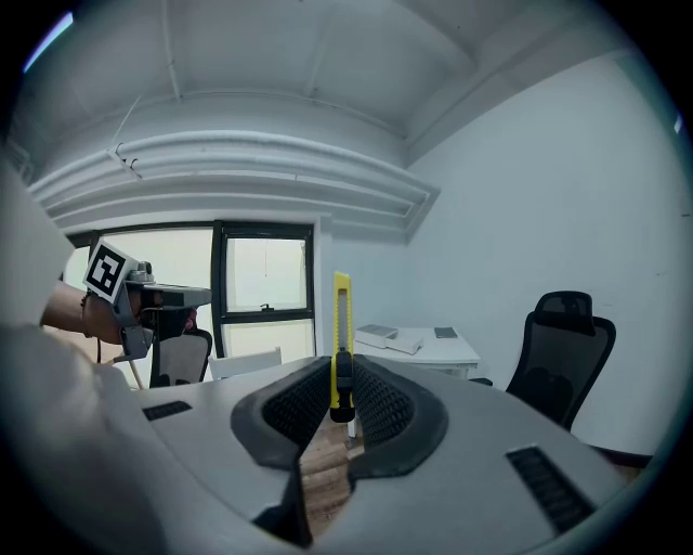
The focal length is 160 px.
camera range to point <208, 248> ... 123 cm
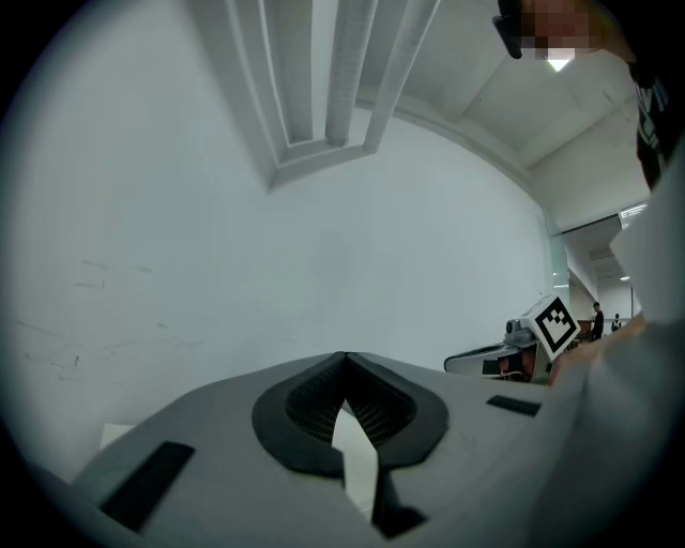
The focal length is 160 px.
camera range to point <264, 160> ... 63 cm
